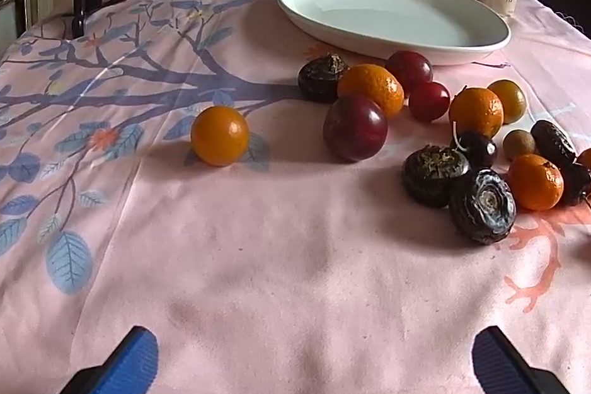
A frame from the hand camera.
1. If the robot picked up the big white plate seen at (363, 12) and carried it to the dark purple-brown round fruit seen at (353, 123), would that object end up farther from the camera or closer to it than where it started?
Closer
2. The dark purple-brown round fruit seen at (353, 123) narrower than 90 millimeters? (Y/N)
Y
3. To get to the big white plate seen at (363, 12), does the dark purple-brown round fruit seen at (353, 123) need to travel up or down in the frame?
Up
